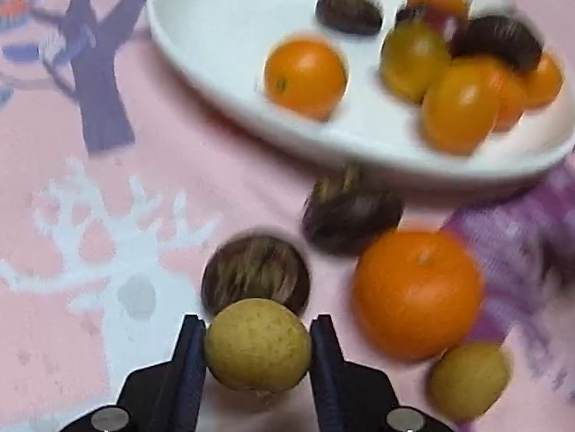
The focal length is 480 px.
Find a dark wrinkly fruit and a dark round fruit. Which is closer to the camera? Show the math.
Dark wrinkly fruit: at (500, 37), depth: about 20.8 cm
Dark round fruit: at (255, 264), depth: about 15.5 cm
Compare the depths: 15.5 < 20.8
Closer to the camera: dark round fruit
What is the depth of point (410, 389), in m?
0.150
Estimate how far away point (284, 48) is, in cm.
19.7
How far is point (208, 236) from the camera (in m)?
0.182
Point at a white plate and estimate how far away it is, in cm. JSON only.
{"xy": [225, 1], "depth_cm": 27.9}
